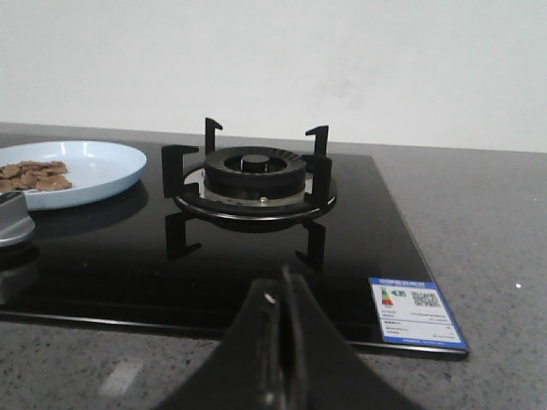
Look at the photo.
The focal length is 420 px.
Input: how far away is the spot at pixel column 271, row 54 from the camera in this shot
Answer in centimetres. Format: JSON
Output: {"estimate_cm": 68.1}
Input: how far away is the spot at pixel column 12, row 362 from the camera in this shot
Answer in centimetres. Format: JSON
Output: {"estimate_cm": 22.2}
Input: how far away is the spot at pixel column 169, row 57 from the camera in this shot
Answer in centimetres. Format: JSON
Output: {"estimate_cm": 69.3}
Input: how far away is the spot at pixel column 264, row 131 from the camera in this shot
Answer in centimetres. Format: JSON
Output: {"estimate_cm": 73.1}
